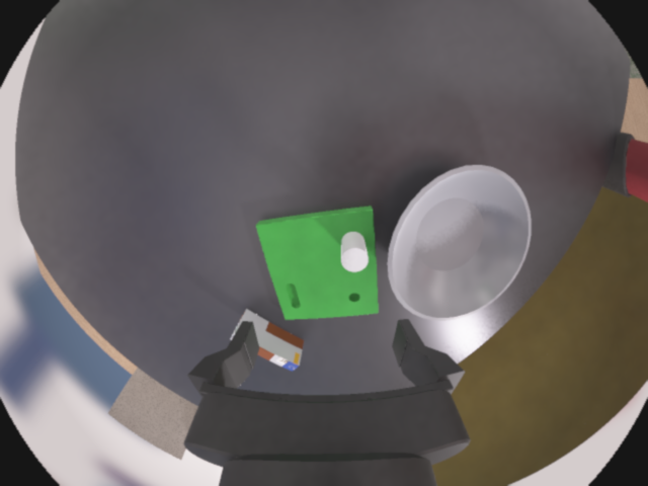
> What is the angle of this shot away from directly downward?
25°
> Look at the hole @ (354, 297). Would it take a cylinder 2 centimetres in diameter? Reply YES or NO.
NO
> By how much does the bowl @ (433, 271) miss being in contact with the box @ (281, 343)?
11 centimetres
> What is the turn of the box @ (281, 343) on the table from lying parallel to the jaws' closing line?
35°
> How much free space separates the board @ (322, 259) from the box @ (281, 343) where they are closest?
2 centimetres
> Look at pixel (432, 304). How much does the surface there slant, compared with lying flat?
60°
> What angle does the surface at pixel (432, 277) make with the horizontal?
37°
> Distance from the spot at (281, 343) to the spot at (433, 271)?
15 centimetres
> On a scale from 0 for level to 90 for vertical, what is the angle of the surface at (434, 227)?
0°
